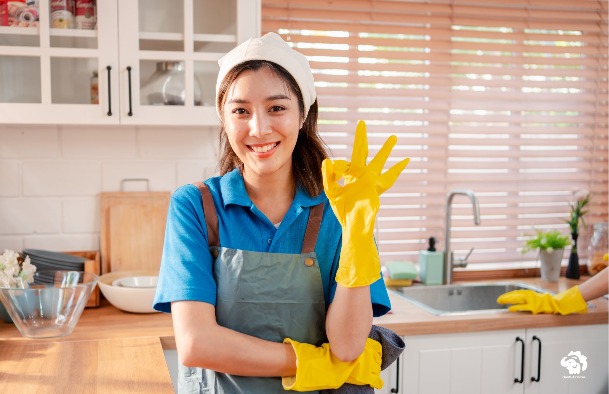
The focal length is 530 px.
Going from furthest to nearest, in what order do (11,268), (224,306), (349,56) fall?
(349,56) > (11,268) > (224,306)

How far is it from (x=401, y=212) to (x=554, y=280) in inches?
30.3

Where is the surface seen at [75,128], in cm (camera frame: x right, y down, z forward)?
(-90, -27, 207)

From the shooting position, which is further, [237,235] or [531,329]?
[531,329]

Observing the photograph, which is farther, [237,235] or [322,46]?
[322,46]

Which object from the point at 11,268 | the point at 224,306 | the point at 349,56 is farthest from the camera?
the point at 349,56

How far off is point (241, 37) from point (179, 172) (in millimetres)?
621

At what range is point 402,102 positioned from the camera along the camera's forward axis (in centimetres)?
240

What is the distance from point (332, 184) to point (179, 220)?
35cm

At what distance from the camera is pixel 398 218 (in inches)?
97.5

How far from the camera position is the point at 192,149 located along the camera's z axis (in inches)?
85.7

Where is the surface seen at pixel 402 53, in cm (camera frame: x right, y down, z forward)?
(44, -65, 238)

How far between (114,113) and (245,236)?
867 millimetres

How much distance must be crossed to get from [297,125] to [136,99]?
33.5 inches

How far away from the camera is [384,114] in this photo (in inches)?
94.0

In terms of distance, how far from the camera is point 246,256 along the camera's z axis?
119 cm

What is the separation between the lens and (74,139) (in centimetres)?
207

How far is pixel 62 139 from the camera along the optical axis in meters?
2.06

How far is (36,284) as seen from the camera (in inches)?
68.8

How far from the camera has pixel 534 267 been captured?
8.42ft

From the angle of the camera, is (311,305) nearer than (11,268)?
Yes

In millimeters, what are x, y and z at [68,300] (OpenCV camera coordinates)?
(-709, 313, 1587)

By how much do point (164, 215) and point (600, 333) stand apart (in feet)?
5.64
